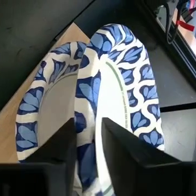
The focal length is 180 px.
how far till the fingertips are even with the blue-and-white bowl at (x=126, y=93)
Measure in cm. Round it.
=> 7 cm.
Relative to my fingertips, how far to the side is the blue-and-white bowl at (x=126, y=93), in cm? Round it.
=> 4 cm to the right.
